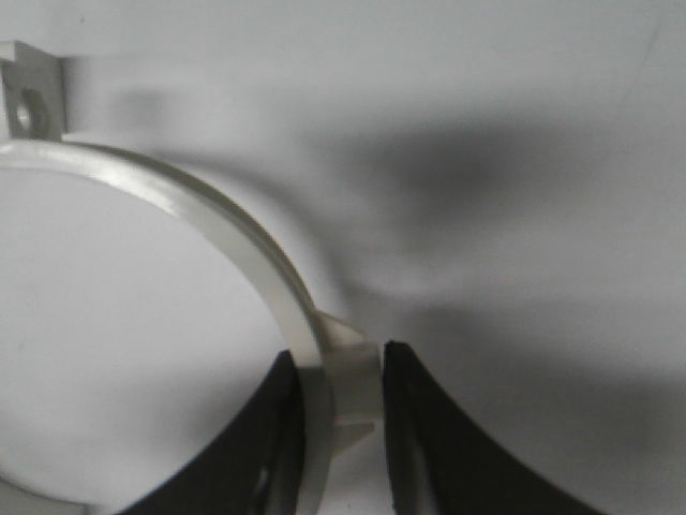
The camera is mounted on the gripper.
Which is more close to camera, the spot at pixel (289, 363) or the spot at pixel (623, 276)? the spot at pixel (289, 363)
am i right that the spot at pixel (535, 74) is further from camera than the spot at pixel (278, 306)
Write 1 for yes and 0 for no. 1
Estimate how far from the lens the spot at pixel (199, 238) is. about 15 cm
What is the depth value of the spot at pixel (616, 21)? about 14 cm
